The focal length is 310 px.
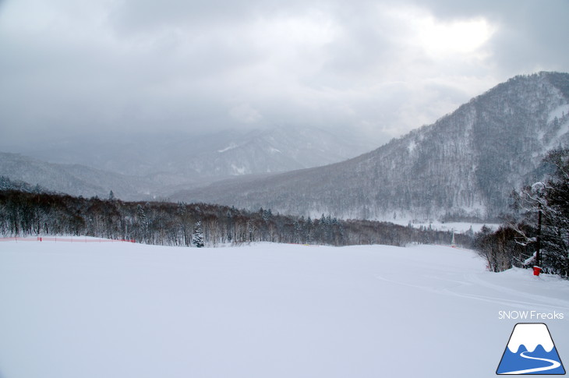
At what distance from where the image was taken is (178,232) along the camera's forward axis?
7900 centimetres

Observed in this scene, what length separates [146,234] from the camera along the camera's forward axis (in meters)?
76.4

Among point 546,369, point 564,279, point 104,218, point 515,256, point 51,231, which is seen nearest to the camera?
point 546,369

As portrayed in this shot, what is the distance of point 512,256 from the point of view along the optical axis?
2977cm

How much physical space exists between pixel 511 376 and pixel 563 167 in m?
19.0

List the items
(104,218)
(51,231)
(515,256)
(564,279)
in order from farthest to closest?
(104,218) → (51,231) → (515,256) → (564,279)

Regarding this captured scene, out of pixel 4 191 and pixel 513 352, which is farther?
pixel 4 191

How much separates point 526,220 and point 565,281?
9938mm

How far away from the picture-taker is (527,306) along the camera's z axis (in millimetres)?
12047

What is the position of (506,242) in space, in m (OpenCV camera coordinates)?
(22.13, 5.37, 30.58)

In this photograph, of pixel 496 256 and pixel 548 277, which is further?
pixel 496 256

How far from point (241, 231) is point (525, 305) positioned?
69.6 m

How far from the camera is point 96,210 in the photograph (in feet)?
236

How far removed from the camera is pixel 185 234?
249 feet

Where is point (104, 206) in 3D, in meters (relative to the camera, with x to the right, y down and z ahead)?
(-46.52, 4.62, 79.00)

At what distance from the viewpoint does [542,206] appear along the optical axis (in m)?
20.9

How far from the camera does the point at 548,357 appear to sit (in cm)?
692

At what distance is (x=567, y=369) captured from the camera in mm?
6852

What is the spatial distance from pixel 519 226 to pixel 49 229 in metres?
75.3

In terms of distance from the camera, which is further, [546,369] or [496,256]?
[496,256]

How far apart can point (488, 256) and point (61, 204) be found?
3100 inches

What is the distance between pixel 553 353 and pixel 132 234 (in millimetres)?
81401

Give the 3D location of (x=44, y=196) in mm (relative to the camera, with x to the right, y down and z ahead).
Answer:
(-54787, 1598, 69812)
